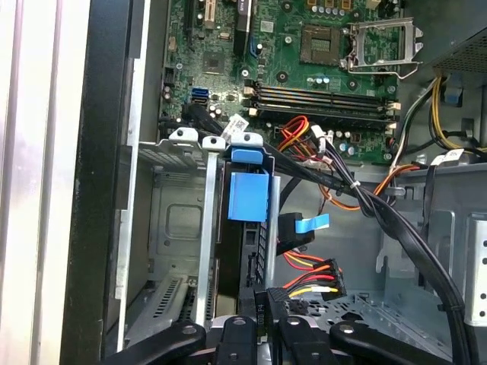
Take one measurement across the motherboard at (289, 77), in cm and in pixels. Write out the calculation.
Physical span ≈ 24.3 cm
Opposite edges: (163, 72), (396, 82)
Apparent span = √((396 − 163)² + (82 − 72)²) = 233 px
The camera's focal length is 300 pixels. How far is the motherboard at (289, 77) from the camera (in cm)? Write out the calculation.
Depth = focal length × physical span ÷ apparent span = 300 × 24.3 ÷ 233 = 31.3 cm
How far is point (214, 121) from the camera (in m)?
0.240
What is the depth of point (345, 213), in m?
0.331
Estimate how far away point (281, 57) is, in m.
0.312
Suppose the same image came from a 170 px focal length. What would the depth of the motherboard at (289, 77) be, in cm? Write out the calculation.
Depth = focal length × physical span ÷ apparent span = 170 × 24.3 ÷ 233 = 17.7 cm
